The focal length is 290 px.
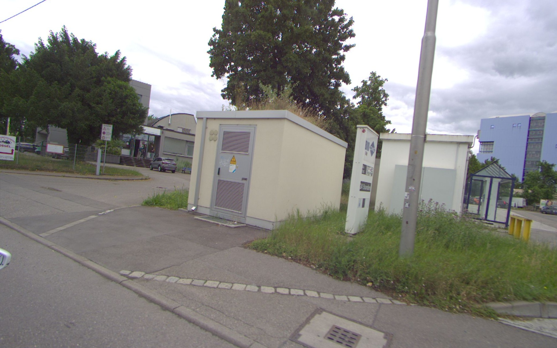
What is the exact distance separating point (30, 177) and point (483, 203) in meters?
24.4

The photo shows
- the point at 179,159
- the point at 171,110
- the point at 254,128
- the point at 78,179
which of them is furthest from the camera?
the point at 171,110

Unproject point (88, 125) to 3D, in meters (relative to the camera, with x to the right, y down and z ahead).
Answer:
(-12.16, -3.44, 18.17)

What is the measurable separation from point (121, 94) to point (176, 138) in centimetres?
2245

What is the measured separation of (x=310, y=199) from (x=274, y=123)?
2621 millimetres

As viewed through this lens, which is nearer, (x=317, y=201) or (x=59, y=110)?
(x=317, y=201)

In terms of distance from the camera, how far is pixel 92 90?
19.1 meters

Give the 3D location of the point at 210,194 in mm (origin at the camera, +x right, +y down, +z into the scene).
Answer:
(-1945, 334, 8004)

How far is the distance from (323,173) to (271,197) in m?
2.81

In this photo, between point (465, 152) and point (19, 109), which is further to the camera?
point (19, 109)

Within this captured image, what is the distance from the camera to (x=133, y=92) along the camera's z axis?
2037 cm

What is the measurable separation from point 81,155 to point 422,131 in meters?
22.5

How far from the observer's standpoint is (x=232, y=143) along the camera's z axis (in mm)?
7641

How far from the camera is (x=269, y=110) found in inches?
277

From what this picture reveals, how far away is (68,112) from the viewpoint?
17127 millimetres

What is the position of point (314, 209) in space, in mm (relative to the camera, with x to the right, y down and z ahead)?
(1092, 828, 8905)

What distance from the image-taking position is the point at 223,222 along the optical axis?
23.3 ft

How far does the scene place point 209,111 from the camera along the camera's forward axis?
26.4ft

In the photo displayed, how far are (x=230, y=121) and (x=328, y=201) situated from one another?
430cm

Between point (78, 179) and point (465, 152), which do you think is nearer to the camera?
point (465, 152)

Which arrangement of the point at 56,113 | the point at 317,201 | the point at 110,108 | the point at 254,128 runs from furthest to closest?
the point at 110,108 → the point at 56,113 → the point at 317,201 → the point at 254,128

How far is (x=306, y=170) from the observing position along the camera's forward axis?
8.18m

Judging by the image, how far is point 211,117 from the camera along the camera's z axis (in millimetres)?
8018
